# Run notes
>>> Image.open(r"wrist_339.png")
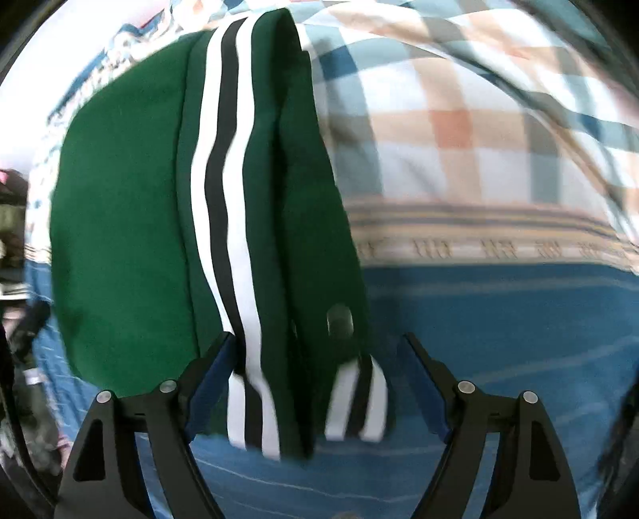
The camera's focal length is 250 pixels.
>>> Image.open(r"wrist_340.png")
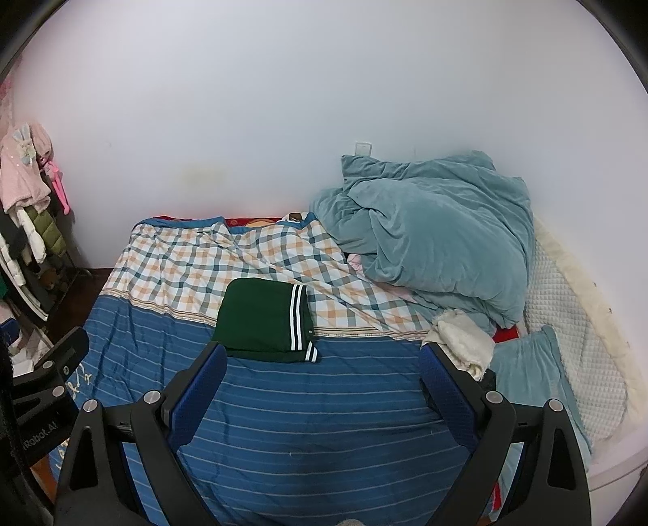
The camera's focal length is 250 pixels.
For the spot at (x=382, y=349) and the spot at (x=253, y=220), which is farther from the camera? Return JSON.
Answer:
{"estimate": "spot at (x=253, y=220)"}
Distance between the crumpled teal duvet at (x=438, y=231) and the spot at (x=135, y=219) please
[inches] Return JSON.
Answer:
{"estimate_in": 71.0}
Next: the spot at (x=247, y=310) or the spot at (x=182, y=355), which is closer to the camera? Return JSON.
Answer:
{"estimate": "spot at (x=182, y=355)"}
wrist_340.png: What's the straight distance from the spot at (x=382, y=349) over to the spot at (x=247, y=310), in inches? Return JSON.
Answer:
{"estimate_in": 22.4}
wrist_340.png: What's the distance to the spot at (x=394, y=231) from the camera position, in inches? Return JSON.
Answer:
{"estimate_in": 38.0}
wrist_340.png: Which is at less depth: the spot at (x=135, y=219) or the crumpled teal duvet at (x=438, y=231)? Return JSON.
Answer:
{"estimate": "crumpled teal duvet at (x=438, y=231)"}
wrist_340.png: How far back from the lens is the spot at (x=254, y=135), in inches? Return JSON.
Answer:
{"estimate_in": 44.0}
